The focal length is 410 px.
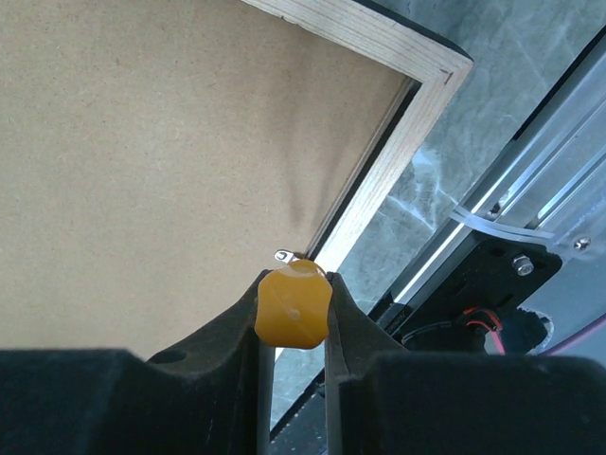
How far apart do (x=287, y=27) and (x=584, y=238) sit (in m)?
0.22

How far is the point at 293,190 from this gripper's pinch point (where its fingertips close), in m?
0.06

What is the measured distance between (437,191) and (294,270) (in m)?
0.14

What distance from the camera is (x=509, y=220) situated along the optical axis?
0.24 metres

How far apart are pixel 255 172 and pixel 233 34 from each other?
0.199 ft

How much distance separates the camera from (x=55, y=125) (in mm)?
172

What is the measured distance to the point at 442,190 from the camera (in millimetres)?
220

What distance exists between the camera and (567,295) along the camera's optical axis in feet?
0.93

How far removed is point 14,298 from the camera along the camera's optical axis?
0.778 feet

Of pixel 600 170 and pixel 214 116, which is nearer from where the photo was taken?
pixel 214 116

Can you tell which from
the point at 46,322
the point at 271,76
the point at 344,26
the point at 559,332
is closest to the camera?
the point at 344,26

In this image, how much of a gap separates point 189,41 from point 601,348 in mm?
389

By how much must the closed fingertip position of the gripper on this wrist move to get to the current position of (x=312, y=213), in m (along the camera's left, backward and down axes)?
(-0.005, -0.062, -0.025)

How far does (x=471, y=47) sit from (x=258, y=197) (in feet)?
0.38

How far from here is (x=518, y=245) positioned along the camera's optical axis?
24.5 centimetres

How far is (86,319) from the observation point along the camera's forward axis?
254mm

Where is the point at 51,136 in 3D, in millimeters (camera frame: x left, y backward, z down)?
(106, -175, -38)

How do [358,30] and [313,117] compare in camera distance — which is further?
[313,117]

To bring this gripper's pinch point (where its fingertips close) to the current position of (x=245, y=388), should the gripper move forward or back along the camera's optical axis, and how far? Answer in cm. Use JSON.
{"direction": "back", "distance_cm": 8.1}

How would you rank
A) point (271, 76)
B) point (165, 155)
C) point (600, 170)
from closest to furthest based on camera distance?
point (271, 76) → point (165, 155) → point (600, 170)

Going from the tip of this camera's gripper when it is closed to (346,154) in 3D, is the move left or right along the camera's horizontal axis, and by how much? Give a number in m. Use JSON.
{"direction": "right", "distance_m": 0.020}

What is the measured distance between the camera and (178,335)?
27.1cm

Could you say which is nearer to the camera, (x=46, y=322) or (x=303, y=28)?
(x=303, y=28)

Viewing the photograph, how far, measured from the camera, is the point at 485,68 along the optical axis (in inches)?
6.97

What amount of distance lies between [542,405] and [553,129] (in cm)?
20.9

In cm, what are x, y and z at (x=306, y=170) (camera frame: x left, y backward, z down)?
(-0.2, -19.4, -2.7)

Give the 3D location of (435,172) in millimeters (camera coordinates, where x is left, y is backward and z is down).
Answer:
(-69, -212, -29)
